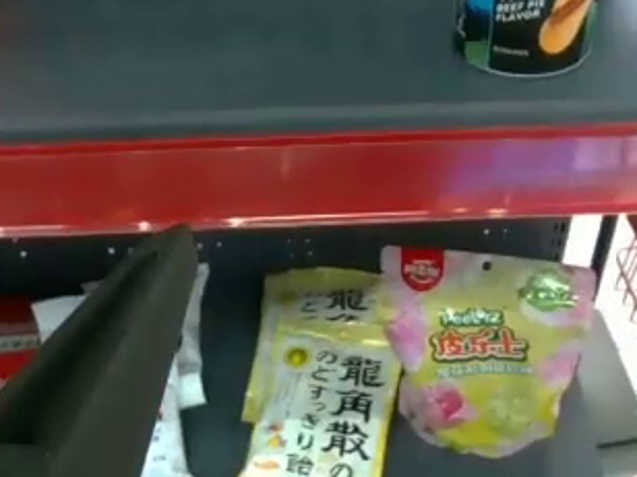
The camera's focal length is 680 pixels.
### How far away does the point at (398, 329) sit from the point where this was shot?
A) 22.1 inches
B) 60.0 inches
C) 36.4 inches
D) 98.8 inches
A

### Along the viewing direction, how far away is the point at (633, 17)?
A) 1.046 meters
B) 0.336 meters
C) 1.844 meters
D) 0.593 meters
B

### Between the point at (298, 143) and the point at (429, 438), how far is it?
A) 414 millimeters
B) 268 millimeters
A

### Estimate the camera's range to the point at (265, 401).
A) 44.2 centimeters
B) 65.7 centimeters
B

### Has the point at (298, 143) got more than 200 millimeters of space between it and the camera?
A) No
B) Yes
B

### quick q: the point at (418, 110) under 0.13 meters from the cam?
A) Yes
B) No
B

